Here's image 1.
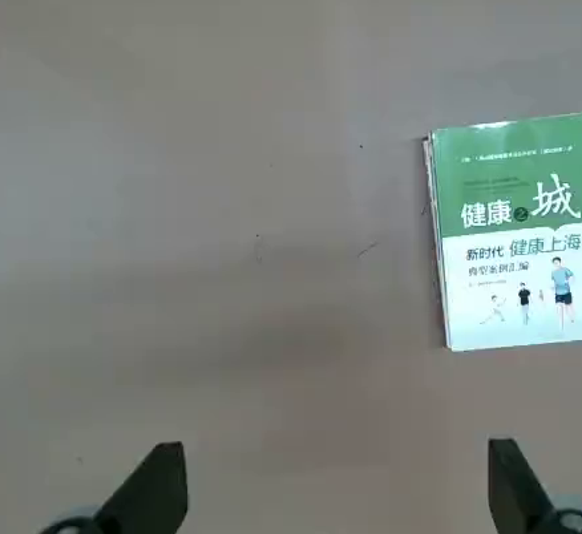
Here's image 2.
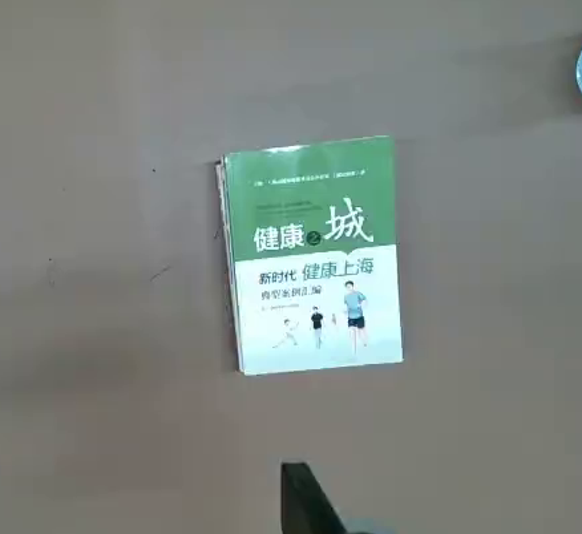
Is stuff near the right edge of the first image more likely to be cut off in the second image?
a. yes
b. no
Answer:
b.
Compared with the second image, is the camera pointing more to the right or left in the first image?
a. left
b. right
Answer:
a.
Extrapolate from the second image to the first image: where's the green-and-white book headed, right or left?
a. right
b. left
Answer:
a.
